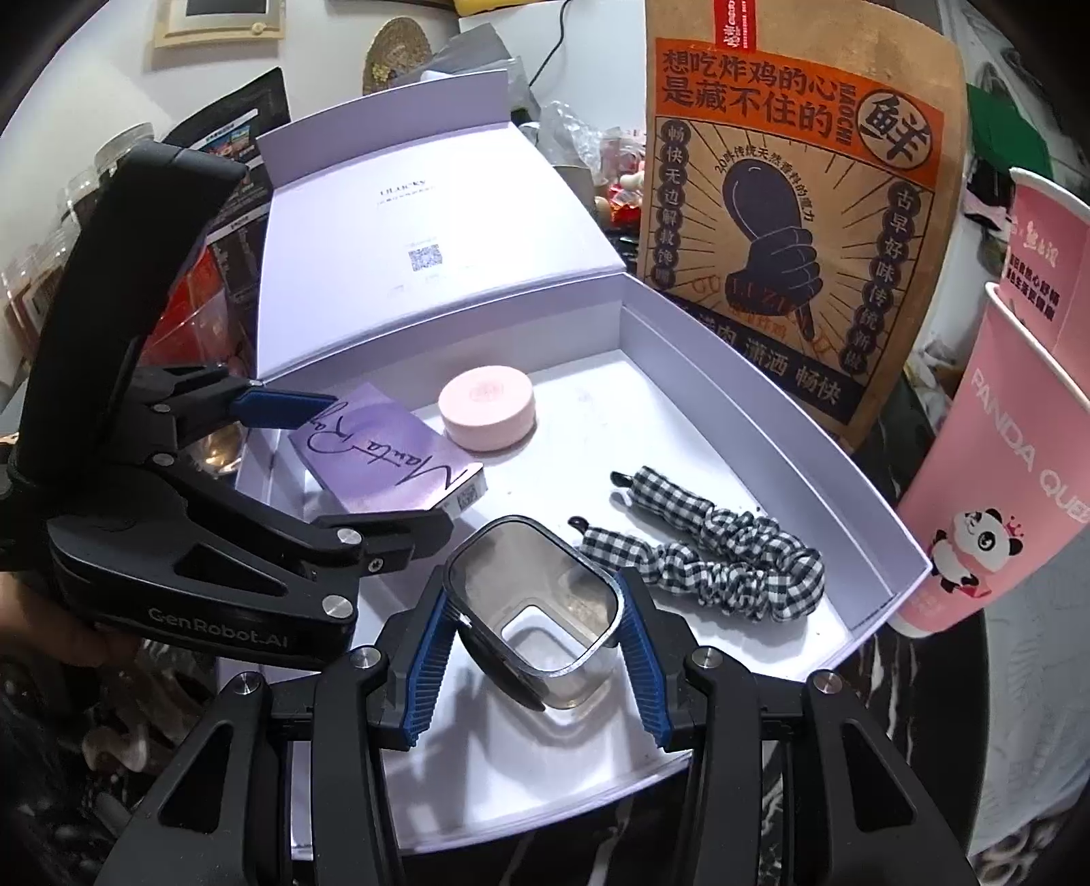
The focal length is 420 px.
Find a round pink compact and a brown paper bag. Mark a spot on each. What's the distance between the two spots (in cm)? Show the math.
Round pink compact: pixel (486, 407), depth ≈ 20.6 cm
Brown paper bag: pixel (747, 253), depth ≈ 16.7 cm
Difference across the image ≈ 14.8 cm
Depth difference = 20.6 - 16.7 = 3.9 cm
Total distance = √(difference across the image² + depth difference²) = √(14.8² + 3.9²) = 15.3 cm
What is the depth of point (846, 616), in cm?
12.8
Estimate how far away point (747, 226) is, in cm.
15.8
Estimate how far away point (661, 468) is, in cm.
19.6
